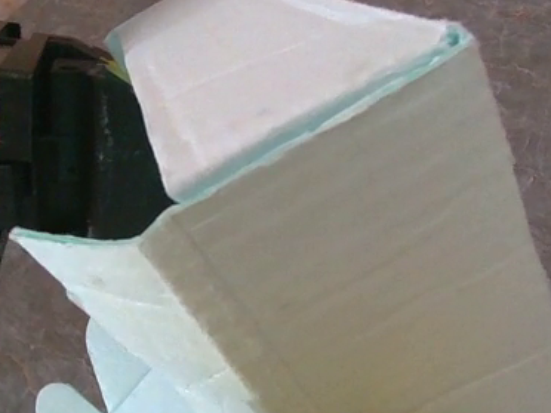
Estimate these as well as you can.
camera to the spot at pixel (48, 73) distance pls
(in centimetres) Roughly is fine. 17 centimetres.
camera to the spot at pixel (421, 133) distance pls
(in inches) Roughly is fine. 3 inches.
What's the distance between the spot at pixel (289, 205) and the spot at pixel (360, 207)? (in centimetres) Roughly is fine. 1 centimetre.
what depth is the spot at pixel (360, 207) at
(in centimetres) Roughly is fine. 7 centimetres.
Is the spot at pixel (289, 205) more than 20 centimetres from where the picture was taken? No.
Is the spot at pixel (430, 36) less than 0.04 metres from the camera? No.
